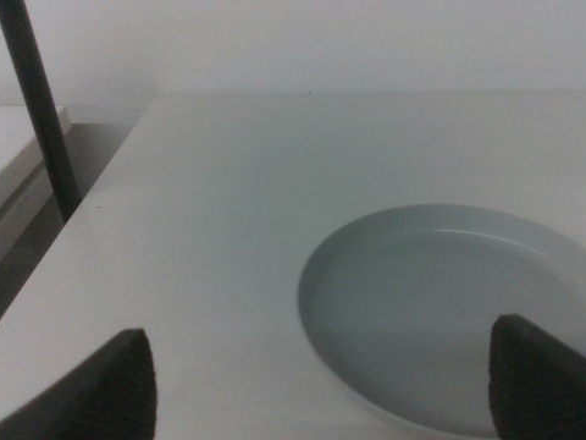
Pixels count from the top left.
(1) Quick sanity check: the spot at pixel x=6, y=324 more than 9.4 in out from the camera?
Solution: Yep
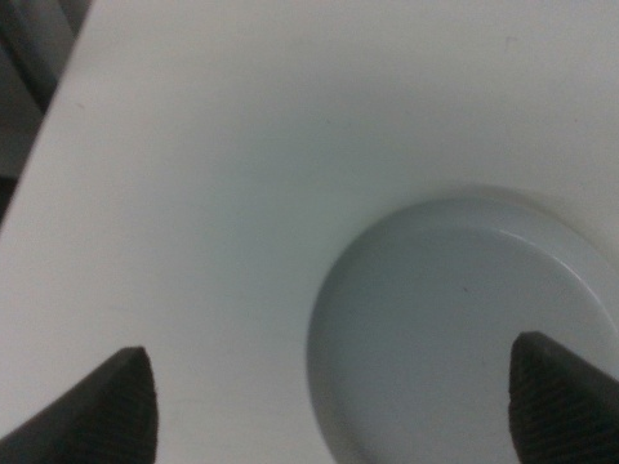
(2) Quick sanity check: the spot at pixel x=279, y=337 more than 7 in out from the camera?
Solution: Yep
